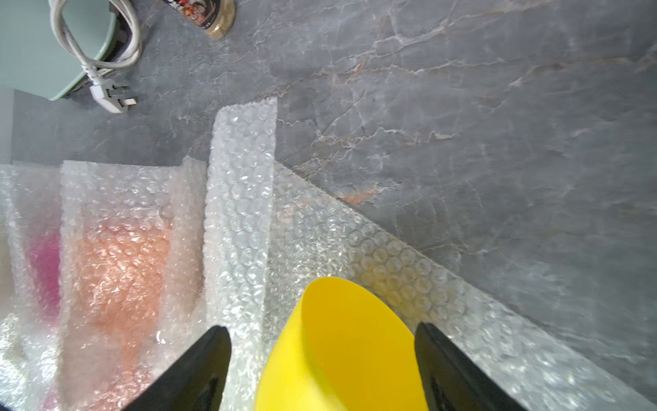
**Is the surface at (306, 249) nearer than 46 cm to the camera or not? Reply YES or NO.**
YES

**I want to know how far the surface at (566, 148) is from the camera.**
11.9 cm

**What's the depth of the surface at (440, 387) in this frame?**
7.8 cm

